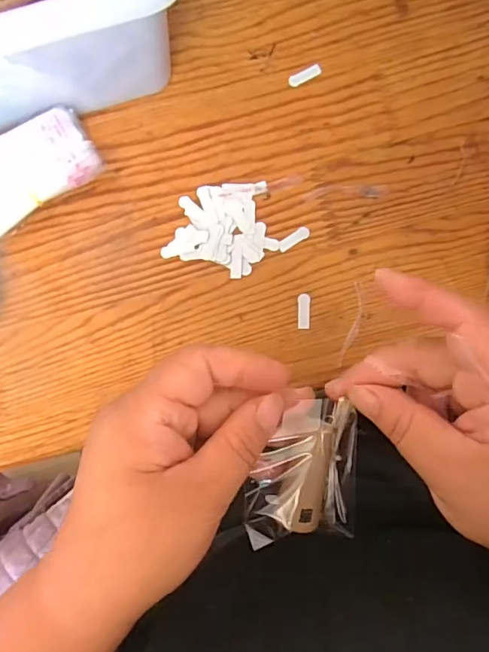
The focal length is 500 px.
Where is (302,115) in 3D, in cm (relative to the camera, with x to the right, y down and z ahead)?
(3.8, -14.0, 33.1)

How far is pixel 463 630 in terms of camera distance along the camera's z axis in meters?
0.251

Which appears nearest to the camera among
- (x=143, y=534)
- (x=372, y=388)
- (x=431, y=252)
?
(x=143, y=534)

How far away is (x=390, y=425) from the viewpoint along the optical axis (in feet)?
0.722

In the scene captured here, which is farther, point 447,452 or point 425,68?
point 425,68

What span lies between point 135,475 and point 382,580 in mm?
165

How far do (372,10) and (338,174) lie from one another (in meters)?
0.114

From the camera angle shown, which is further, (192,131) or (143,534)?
(192,131)

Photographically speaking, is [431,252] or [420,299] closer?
[420,299]

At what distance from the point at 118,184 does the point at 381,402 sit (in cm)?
22.4

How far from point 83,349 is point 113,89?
170 millimetres

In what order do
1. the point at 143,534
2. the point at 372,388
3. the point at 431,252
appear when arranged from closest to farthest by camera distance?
the point at 143,534 → the point at 372,388 → the point at 431,252

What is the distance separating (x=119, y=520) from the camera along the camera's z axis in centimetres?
18.4

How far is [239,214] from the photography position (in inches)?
12.85

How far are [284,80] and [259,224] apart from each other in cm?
10.0

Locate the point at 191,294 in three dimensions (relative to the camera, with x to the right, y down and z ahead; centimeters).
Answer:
(-3.5, -2.1, 32.5)

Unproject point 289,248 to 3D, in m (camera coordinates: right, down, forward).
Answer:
(0.029, -0.051, 0.325)

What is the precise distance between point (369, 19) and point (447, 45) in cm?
5.5

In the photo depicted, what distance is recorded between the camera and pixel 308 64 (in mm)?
333

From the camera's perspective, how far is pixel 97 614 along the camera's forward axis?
0.614ft

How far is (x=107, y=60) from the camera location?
0.285m

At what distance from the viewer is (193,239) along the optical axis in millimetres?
327

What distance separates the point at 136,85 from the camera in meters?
0.322
